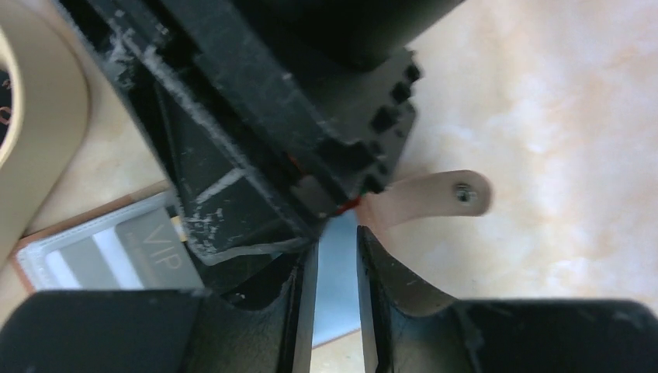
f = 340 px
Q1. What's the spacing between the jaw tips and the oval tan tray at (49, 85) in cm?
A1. 12cm

